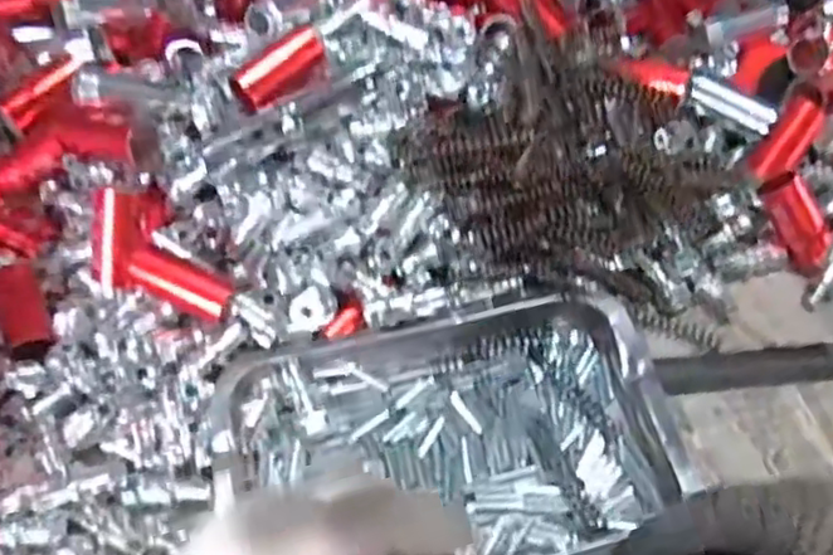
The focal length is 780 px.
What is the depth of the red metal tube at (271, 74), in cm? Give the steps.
Edges: (236, 98), (323, 42)
Actual size ≈ 6.7 cm
Size in the image = √((323 - 236)² + (98 - 42)²) = 103 px
Depth = focal length × actual size / size in the image = 780 × 6.7 / 103 = 50.7 cm
